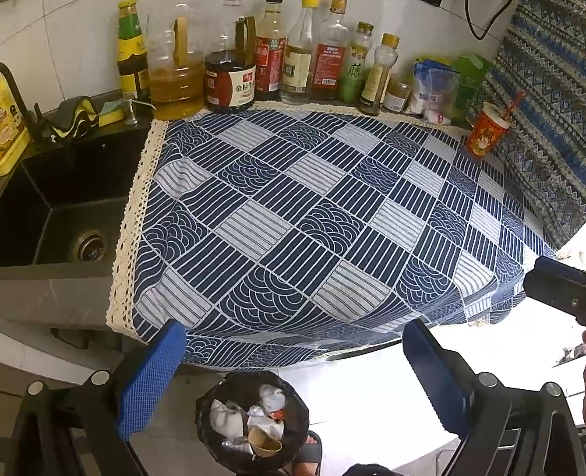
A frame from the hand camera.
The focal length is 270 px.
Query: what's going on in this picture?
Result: a gripper with blue-padded fingers is open in front of a kitchen counter covered with a blue and white patterned cloth, with bottles along the back wall, a dark sink on the left and a trash bin on the floor below.
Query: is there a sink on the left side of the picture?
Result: yes, a dark one
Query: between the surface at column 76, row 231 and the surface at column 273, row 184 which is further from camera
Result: The surface at column 76, row 231
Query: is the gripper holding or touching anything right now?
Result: no, its fingers are open with nothing between them.
